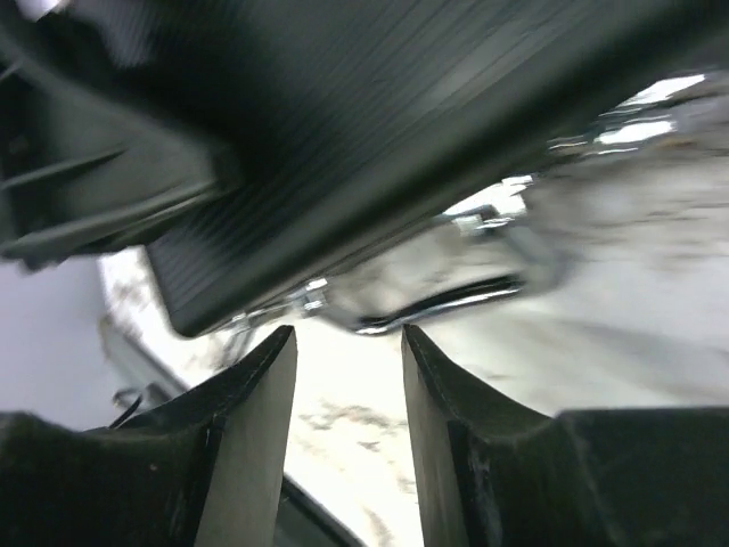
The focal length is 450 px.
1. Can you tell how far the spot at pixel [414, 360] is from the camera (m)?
About 0.109 meters
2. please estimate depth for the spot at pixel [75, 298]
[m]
About 0.624 meters
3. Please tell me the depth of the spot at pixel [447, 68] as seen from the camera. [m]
About 0.097 meters
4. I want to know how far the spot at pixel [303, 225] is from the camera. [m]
About 0.145 meters
